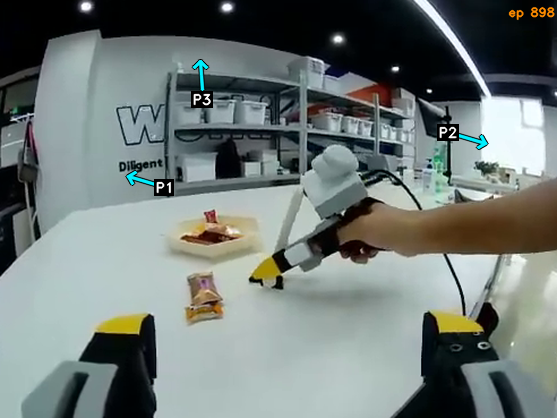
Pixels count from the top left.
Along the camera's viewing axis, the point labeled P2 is 3.36m out.
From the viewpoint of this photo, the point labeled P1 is 2.34m away.
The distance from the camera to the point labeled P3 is 2.49m.
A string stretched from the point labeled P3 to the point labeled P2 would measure 5.26m.
